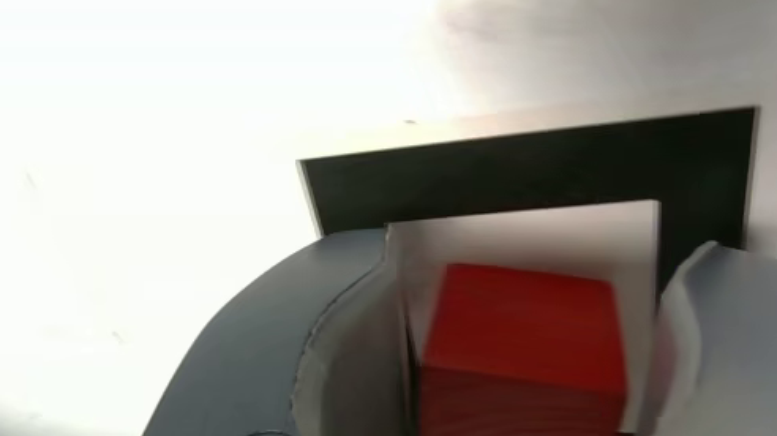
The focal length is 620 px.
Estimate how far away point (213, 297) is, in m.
0.175
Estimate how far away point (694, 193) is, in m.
0.131
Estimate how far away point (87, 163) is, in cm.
15.9
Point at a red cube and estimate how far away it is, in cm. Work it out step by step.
Location: (525, 384)
Edge pixels: (422, 370), (624, 374)
Apparent size = √((624 - 422)² + (374 - 370)²) = 202 px
Actual size ≈ 3.9 cm
Distance = focal length × actual size / apparent size = 620 × 3.9 / 202 = 12.0 cm
